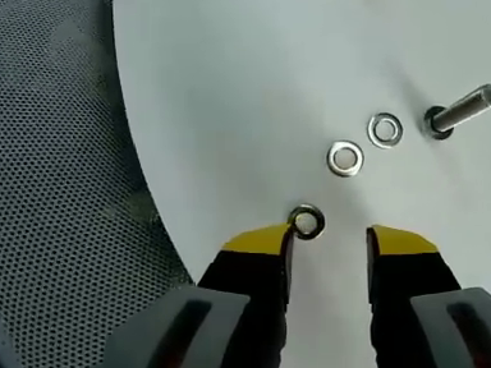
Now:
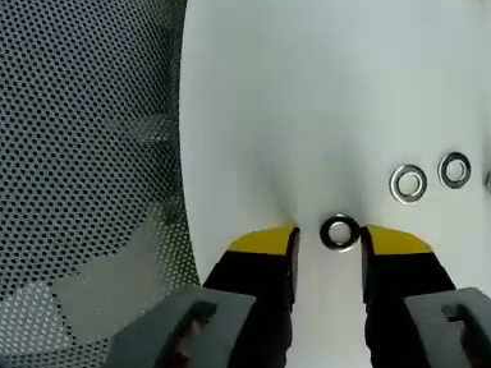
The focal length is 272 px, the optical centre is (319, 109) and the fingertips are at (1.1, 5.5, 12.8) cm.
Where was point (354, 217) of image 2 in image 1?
[310, 204]
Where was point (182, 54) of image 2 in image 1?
[127, 117]
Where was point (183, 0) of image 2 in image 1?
[117, 74]
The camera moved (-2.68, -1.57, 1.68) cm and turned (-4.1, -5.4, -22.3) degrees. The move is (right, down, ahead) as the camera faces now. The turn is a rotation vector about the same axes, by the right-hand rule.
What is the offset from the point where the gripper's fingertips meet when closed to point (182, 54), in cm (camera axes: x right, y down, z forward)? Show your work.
In image 1: (127, 117)
Lens distortion: too large to triangulate
Depth by eye ~ 14.3 cm
Right of the camera ~ -8.1 cm
Down from the camera ~ -3.2 cm
Offset = (right, down, depth) - fingertips = (-8.1, -3.2, 14.3) - (1.1, 5.5, 12.8) = (-9.2, -8.7, 1.5) cm
Between the fingers? no
